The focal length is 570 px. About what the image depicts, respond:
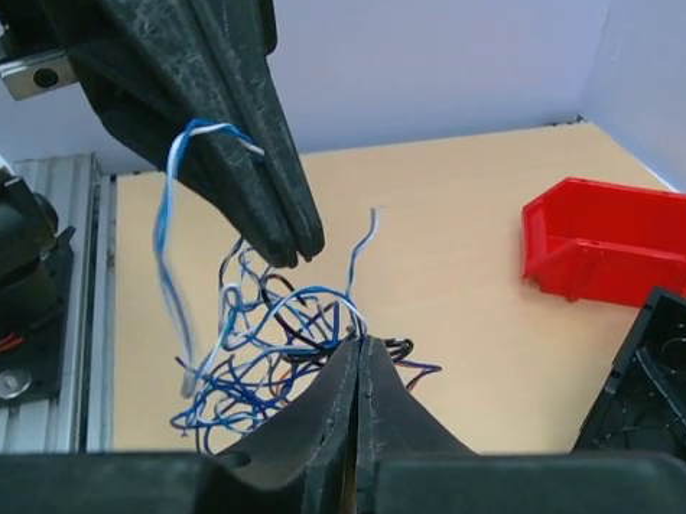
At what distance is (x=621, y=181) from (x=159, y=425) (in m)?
0.648

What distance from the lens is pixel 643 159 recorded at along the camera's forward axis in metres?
0.802

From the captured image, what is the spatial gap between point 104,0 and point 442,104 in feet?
2.558

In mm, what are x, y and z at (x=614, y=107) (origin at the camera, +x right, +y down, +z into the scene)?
(413, -227, 844)

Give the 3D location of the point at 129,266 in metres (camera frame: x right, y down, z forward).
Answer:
(-0.223, 0.010, 0.615)

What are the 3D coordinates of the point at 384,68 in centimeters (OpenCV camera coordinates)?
(5.9, -25.9, 79.3)

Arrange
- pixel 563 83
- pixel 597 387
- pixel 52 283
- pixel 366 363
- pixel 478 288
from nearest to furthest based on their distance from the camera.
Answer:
pixel 366 363 → pixel 597 387 → pixel 52 283 → pixel 478 288 → pixel 563 83

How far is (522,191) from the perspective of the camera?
0.728 meters

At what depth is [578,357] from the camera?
0.521 metres

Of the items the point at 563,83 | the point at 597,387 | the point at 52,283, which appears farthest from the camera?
the point at 563,83

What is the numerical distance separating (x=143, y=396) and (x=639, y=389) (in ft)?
1.415

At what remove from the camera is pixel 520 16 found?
79.5 cm

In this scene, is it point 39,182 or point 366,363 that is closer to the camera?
point 366,363

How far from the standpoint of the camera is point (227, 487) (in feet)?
0.124

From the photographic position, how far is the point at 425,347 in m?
0.532

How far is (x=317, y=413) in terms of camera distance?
9.3cm

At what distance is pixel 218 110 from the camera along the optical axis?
0.128 meters

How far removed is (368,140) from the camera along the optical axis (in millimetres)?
858

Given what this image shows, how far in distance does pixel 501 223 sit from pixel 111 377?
0.453 metres

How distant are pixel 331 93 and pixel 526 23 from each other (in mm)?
297

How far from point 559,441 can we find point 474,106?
56.6 cm

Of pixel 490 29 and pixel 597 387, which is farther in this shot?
pixel 490 29

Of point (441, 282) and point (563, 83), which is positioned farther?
point (563, 83)
